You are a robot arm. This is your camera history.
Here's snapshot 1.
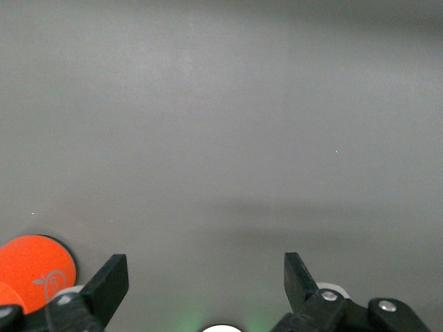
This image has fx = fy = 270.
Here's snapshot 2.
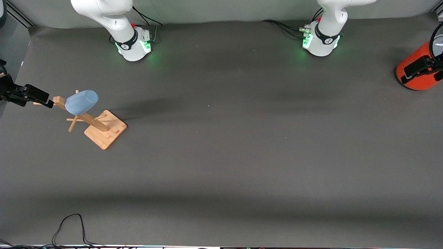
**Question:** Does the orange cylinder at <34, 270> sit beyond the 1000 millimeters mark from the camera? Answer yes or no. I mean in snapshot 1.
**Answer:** no

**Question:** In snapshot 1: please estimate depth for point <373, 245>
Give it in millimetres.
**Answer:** Maybe 657 millimeters.

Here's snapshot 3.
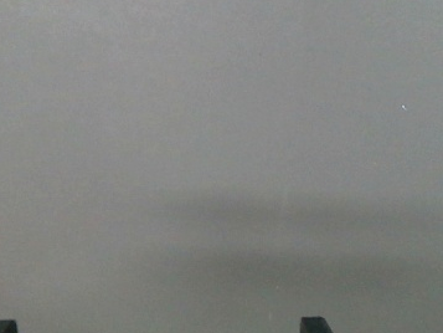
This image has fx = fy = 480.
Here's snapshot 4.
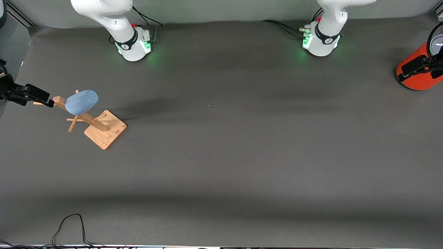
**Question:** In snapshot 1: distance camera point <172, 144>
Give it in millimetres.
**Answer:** I'd say 604 millimeters.

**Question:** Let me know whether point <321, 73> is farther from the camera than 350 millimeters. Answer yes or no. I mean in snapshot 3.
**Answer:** yes

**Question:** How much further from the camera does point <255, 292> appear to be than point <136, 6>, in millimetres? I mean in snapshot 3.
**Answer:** Looks like 95 millimeters.

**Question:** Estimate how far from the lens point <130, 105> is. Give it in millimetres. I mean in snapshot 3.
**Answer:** The camera is 585 millimeters from point <130, 105>.

